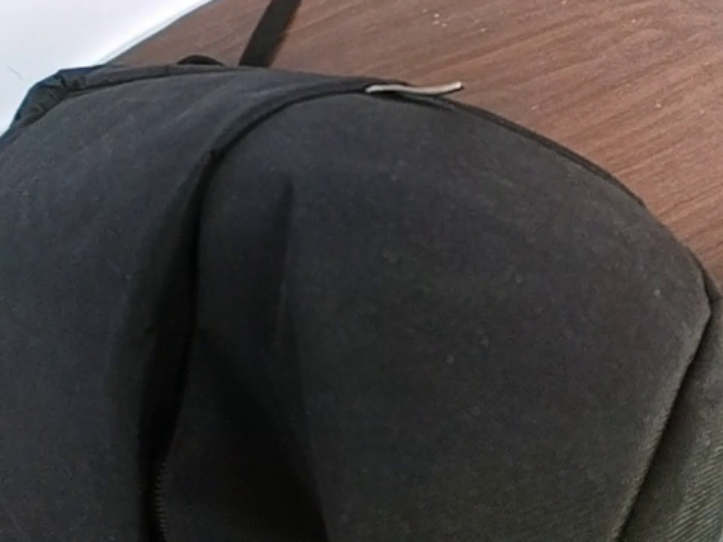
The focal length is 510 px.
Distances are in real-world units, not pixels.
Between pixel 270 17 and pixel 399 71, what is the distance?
0.139 m

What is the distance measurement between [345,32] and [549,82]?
167 mm

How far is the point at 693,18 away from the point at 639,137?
0.532 feet

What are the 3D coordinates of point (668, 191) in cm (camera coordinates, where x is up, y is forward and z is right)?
(5.7, 30.1, 20.8)

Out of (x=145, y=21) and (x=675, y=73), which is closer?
(x=675, y=73)

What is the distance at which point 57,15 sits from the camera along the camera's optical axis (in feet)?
1.271

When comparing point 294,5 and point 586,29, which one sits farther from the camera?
point 294,5

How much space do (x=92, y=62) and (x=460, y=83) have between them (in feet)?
1.211

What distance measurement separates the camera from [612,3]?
1.181ft

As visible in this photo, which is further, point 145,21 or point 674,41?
point 145,21

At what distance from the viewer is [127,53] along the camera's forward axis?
0.434 meters

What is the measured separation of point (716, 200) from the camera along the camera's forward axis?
11.53 inches

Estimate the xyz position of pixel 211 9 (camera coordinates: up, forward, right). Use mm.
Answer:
(251, 429, -143)

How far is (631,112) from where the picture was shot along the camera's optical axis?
0.324m

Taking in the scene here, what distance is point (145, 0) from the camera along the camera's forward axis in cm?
42.3

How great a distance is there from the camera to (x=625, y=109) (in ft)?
1.069

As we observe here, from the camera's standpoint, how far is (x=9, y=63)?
40.0 cm
